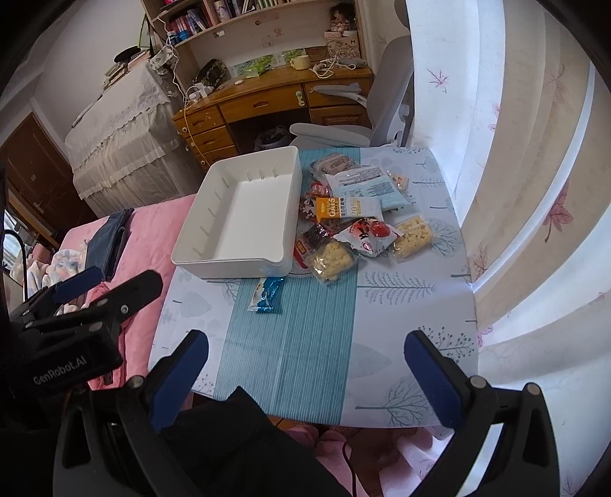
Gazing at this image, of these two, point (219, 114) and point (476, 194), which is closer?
point (476, 194)

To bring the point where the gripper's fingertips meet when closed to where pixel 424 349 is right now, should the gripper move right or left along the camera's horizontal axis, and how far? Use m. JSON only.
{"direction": "right", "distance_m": 0.052}

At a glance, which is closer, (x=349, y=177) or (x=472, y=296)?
(x=472, y=296)

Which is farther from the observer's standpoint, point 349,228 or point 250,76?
point 250,76

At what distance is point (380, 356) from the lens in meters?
0.345

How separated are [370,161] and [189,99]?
135.5 centimetres

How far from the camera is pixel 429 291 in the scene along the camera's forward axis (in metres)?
0.378

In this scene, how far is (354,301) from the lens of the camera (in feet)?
1.312

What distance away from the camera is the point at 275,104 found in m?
1.037

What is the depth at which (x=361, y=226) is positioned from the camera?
1.308 ft

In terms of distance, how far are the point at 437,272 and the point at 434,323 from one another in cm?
9.9

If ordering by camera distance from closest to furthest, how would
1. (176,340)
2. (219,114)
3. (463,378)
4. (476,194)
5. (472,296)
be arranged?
(463,378), (476,194), (472,296), (176,340), (219,114)

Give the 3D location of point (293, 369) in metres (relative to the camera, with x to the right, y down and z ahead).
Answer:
(-0.022, 0.177, 0.363)

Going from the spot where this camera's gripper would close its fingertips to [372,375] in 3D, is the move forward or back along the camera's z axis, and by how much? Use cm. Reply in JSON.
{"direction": "forward", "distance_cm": 20.4}

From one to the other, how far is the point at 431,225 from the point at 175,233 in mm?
829

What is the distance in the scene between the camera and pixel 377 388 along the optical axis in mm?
321

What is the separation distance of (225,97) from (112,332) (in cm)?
137.3

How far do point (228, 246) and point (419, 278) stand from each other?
1.348 ft

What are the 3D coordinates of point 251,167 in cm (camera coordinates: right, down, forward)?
(-14.8, -25.7, 57.8)

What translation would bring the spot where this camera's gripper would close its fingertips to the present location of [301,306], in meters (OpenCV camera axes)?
(-0.009, 0.040, 0.286)

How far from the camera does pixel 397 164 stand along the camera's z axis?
546mm

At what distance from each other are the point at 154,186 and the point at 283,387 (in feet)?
5.783

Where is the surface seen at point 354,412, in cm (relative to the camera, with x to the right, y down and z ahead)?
(7.6, 23.5, 30.9)

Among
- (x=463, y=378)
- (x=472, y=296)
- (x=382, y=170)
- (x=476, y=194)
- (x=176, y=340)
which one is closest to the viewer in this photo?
(x=463, y=378)

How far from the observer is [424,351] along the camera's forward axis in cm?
9.0

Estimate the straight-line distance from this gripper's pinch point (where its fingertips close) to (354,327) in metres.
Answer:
0.270

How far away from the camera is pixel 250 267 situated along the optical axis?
0.406 m
